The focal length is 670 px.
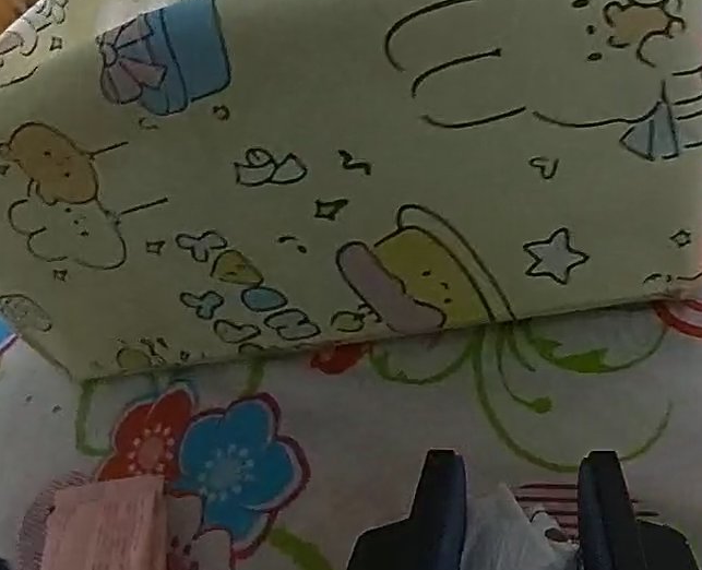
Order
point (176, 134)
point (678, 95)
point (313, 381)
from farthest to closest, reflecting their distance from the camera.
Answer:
point (313, 381), point (176, 134), point (678, 95)

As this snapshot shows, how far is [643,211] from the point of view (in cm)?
12.7

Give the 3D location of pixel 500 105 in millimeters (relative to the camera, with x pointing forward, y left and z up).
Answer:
(115, -26, 32)

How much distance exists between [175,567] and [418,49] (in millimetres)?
127

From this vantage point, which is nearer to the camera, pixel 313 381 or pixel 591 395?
pixel 591 395

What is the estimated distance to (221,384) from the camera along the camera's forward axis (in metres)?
0.19

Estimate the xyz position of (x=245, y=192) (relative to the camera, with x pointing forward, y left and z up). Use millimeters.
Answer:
(139, 22, 19)

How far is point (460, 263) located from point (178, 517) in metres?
0.09

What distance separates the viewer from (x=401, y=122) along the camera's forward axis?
12.1cm

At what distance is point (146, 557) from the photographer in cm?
14.7

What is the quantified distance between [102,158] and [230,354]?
66 mm

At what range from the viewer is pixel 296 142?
12.8 centimetres

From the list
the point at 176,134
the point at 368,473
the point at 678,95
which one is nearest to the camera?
the point at 678,95

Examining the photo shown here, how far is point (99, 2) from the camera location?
0.23m

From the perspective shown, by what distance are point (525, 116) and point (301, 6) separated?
0.04 m

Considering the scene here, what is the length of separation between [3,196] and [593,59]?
0.433ft

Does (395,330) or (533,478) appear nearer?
(533,478)

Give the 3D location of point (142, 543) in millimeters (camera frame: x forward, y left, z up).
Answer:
(149, 53, -60)

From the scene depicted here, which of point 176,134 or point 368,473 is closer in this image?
point 176,134

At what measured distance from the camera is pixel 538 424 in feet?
0.47

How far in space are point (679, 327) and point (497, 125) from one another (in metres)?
0.07

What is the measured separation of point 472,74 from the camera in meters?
0.11

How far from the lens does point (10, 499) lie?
188mm
